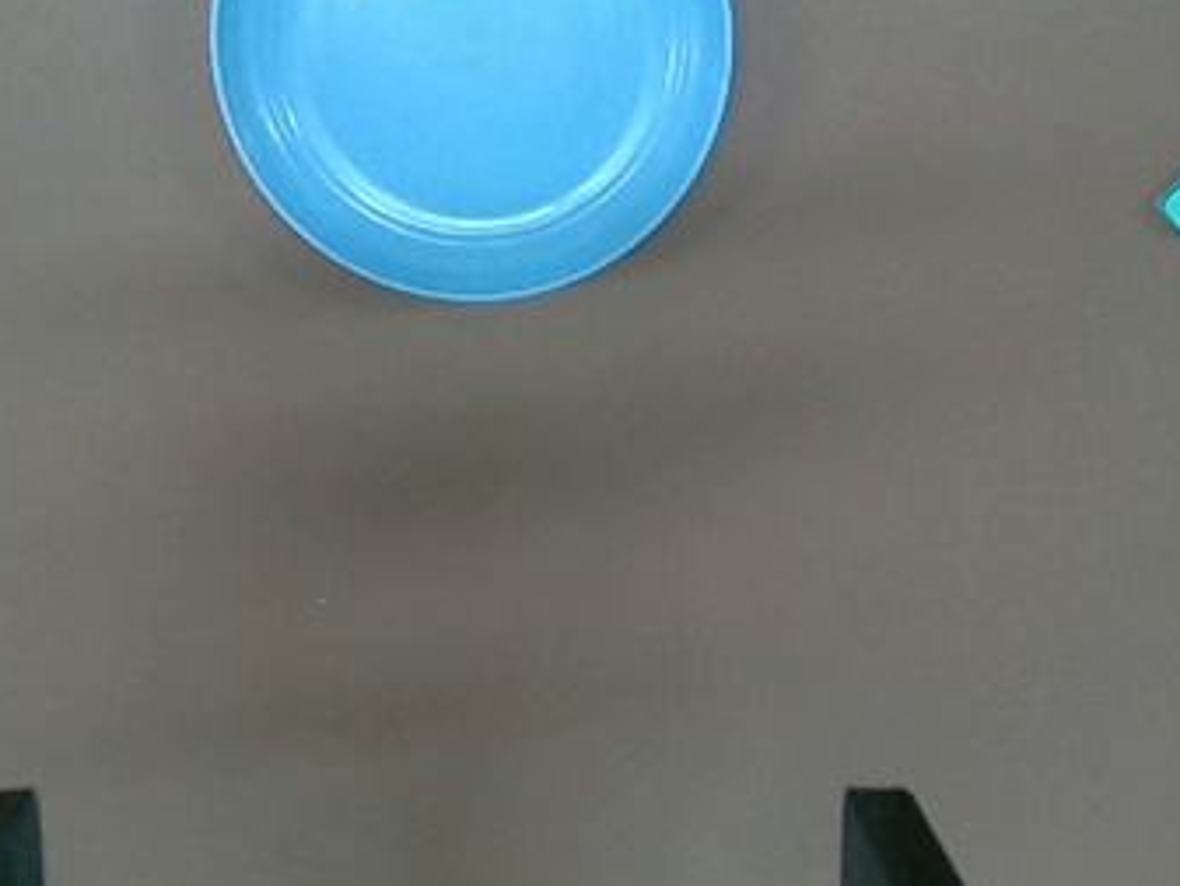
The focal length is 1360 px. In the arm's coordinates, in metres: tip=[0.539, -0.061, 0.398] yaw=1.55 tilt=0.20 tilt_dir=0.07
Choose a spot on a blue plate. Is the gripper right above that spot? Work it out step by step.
Blue plate: pixel (470, 8)
Going straight down, the gripper lands at: (487, 181)
Offset right in the picture: about -0.004 m
Offset up in the picture: about 0.067 m
Picture right, in the arm's axes = (cos(yaw), sin(yaw)) = (cos(1.55), sin(1.55)) = (0.021, 1.000)
Picture up, in the arm's axes = (-sin(yaw), cos(yaw)) = (-1.000, 0.021)
Move = offset right * picture right + offset up * picture up = -0.004 * (0.021, 1.000) + 0.067 * (-1.000, 0.021) = (-0.067, -0.003) m
Target = tip + move = (0.539, -0.061) + (-0.067, -0.003) = (0.472, -0.064) m
Distance to move = sqrt((-0.067)^2 + (-0.003)^2) = 0.067 m
Lined up (within 0.02 m)? 0.067 >= 0.02, so no
